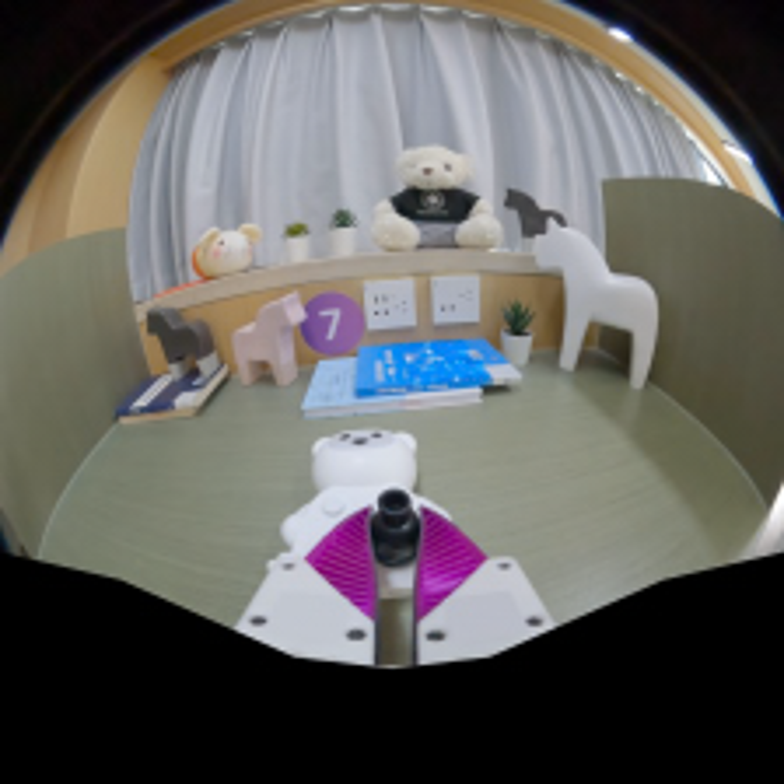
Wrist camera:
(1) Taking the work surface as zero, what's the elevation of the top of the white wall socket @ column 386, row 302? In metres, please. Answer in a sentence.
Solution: It reaches 0.146 m.
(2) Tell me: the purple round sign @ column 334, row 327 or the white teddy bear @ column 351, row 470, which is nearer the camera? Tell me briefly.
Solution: Should be the white teddy bear.
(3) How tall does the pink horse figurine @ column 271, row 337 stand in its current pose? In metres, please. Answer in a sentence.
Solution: Its top is 0.136 m up.
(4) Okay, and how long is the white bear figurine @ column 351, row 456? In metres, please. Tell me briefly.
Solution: About 0.082 m, I think.
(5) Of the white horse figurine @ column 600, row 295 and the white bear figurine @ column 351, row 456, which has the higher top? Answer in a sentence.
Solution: It's the white horse figurine.
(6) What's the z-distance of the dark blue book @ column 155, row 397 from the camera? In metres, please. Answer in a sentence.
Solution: The dark blue book @ column 155, row 397 sits about 0.429 m away.
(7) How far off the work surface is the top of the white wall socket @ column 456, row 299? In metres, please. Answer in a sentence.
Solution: Its top is 0.144 m up.
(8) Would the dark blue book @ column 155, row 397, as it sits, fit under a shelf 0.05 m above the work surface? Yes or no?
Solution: Yes.
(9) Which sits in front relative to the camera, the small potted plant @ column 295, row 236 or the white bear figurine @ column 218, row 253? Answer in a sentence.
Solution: Pretty sure it's the white bear figurine.
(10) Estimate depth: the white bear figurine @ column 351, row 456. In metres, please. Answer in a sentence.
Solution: I'd estimate 0.229 m.
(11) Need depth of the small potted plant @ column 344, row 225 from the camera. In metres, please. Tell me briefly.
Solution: Roughly 0.539 m from the viewpoint.
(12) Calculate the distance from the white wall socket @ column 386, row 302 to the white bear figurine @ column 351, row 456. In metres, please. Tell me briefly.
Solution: About 0.349 m apart.
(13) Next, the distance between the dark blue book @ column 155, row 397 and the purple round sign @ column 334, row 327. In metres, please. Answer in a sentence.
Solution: I'd say 0.363 m.
